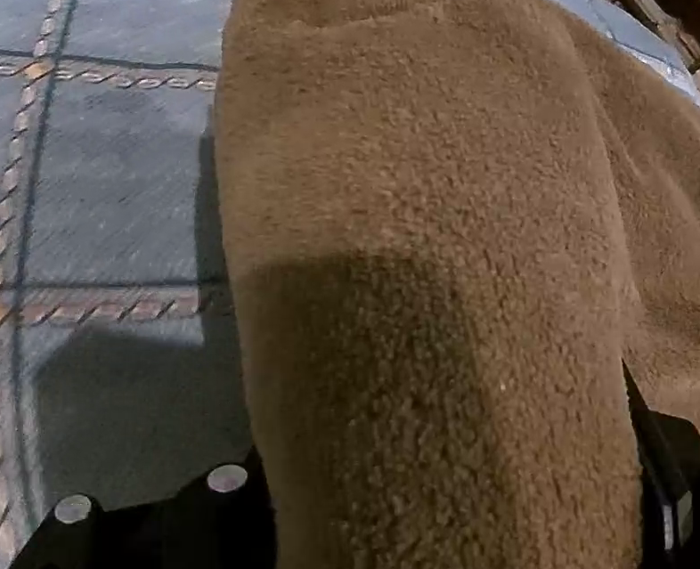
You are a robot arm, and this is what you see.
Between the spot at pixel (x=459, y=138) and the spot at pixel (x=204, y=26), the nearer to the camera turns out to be the spot at pixel (x=459, y=138).
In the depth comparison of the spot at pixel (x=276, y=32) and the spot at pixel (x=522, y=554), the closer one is the spot at pixel (x=522, y=554).
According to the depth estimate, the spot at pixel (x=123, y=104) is 251 millimeters from the camera.
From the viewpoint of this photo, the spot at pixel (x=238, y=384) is 220 millimeters away.
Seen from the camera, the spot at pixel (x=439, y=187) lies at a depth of 91 millimeters.
